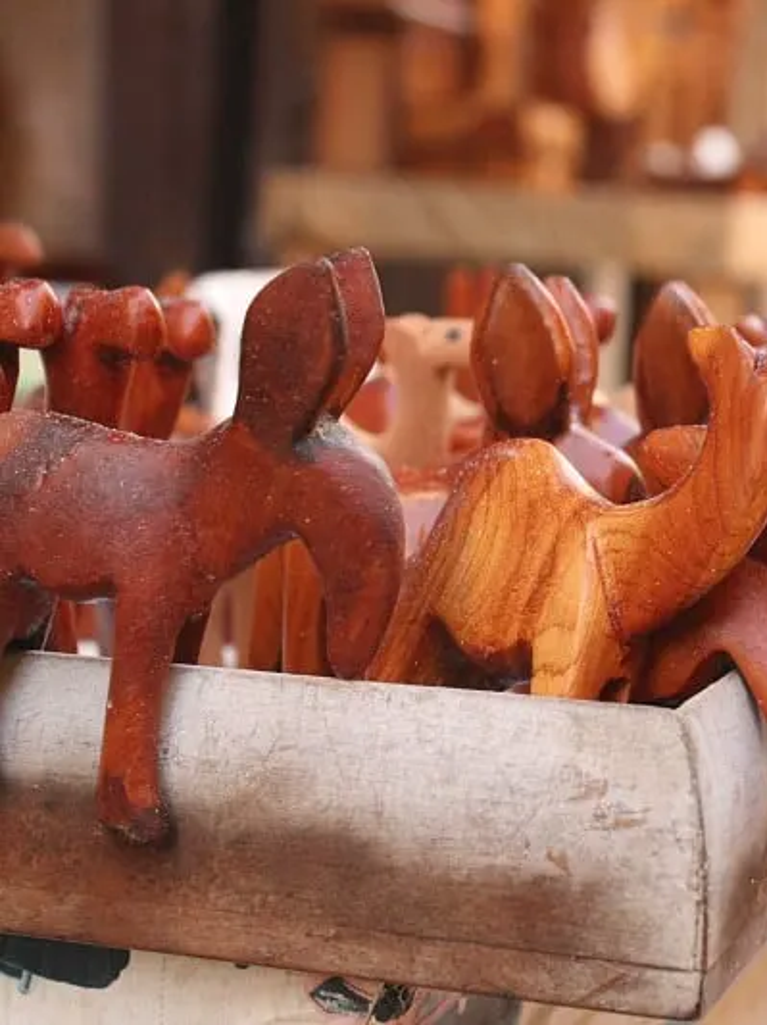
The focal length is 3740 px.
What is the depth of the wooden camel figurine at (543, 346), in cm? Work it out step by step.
Edges: (555, 276), (555, 443)
Physical span ≈ 3.6 cm
Apparent span = 443 - 276 = 167 px
Distance from the camera = focal length * physical span / apparent span = 3740 * 3.6 / 167 = 80.6 cm
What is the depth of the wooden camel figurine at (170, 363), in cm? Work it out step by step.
Edges: (196, 300), (140, 434)
Physical span ≈ 3.0 cm
Apparent span = sqrt((196 - 140)^2 + (434 - 300)^2) = 145 px
Distance from the camera = focal length * physical span / apparent span = 3740 * 3.0 / 145 = 77.4 cm
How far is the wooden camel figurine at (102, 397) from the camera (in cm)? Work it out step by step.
Edges: (150, 294), (49, 646)
Physical span ≈ 7.0 cm
Apparent span = sqrt((150 - 49)^2 + (646 - 294)^2) = 366 px
Distance from the camera = focal length * physical span / apparent span = 3740 * 7.0 / 366 = 71.5 cm
